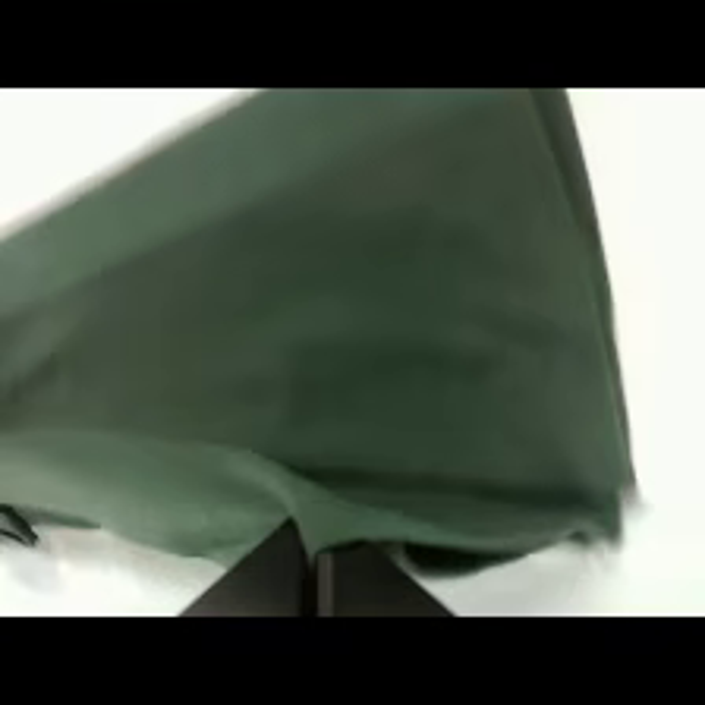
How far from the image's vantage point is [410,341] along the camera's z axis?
0.27 m

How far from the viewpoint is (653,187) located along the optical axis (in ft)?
0.70

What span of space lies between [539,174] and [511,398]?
76 millimetres

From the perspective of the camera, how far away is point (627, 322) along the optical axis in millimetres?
228

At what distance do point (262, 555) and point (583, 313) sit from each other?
0.473ft

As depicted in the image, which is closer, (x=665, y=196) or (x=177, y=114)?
(x=665, y=196)

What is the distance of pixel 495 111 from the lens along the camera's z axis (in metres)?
0.24

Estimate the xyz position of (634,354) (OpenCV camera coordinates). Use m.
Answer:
(0.104, -0.012, 0.229)

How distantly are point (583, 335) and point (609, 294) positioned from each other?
0.02 metres

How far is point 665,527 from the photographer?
235 mm

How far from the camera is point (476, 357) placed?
0.854ft

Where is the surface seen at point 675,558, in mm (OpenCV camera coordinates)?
(120, 54, 235)

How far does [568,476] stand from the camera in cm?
25.0

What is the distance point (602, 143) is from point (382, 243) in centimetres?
8.2

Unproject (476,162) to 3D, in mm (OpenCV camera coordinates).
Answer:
(59, -79, 248)

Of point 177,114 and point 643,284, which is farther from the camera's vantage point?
point 177,114

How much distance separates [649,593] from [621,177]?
136 mm

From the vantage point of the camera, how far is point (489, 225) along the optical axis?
0.826 ft

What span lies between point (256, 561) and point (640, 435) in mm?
143

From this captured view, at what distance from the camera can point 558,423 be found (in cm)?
25.0
